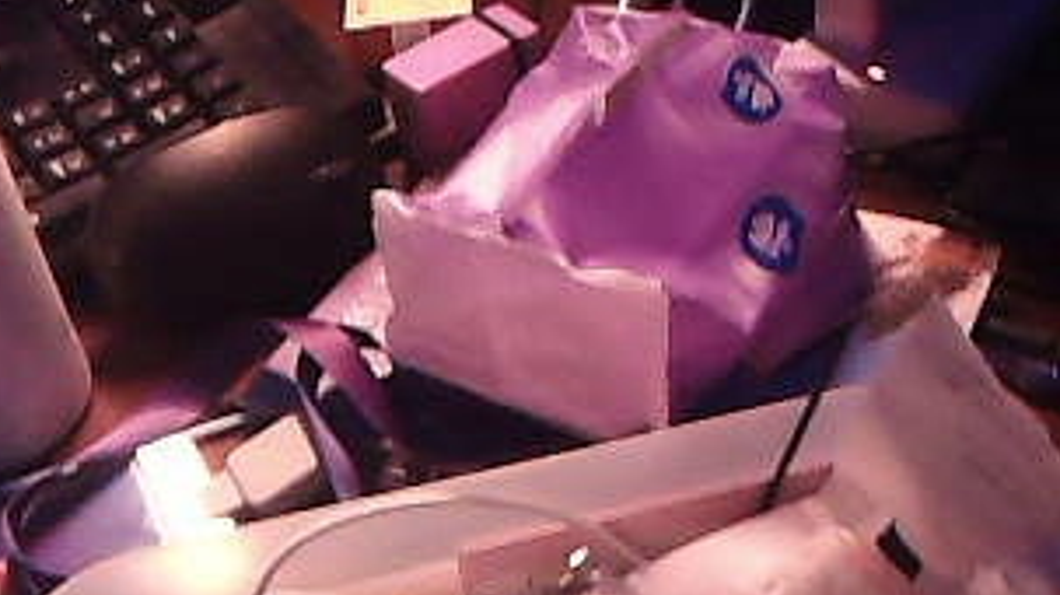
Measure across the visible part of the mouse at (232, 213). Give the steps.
True size ≈ 6.3 cm
Endpoints: (225, 121), (240, 313)
Size in pixels = √((240 - 225)² + (313 - 121)²) = 193 px
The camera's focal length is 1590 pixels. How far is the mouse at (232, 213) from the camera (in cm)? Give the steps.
Depth = focal length × true size / size in pixels = 1590 × 6.3 / 193 = 51.9 cm
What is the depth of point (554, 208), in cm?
43.7
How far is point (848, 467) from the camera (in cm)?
36.5
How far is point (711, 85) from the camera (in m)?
0.49
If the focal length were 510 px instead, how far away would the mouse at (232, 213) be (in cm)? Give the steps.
Depth = focal length × true size / size in pixels = 510 × 6.3 / 193 = 16.6 cm
